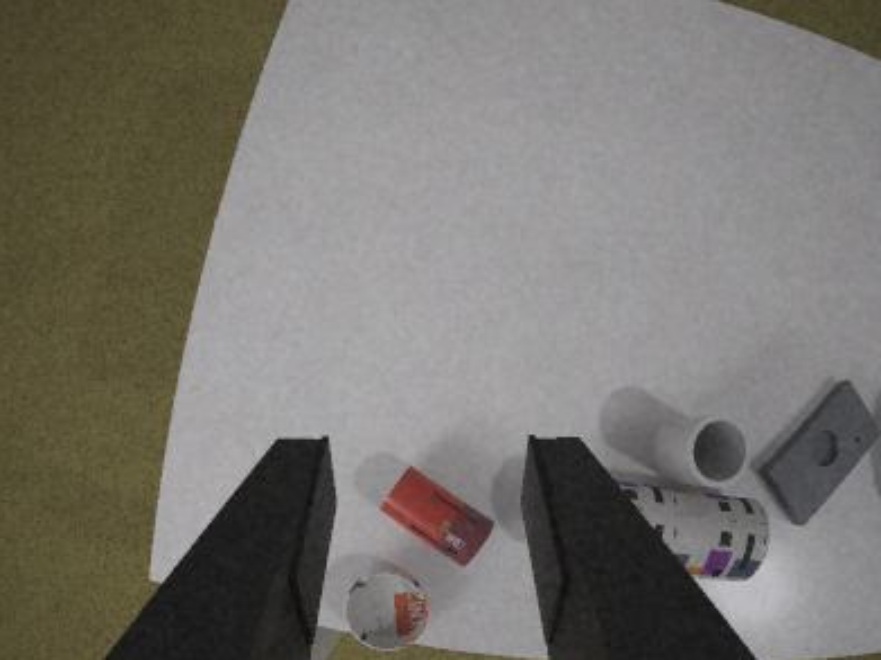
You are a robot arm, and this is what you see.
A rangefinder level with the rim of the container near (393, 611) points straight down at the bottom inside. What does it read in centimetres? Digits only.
2
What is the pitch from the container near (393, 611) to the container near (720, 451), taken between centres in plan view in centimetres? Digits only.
21
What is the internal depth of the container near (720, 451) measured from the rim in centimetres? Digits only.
6
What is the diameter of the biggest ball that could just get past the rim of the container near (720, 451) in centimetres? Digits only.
3
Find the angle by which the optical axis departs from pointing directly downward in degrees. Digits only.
11
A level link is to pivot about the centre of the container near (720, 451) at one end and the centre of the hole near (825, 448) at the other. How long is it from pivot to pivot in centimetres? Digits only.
11
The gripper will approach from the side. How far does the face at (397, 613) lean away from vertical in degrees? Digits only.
90
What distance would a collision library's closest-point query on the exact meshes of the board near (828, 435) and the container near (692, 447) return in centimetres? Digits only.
4
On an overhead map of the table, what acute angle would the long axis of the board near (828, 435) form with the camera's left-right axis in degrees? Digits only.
37
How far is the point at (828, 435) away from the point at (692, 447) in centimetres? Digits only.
14
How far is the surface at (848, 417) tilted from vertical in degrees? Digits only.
90
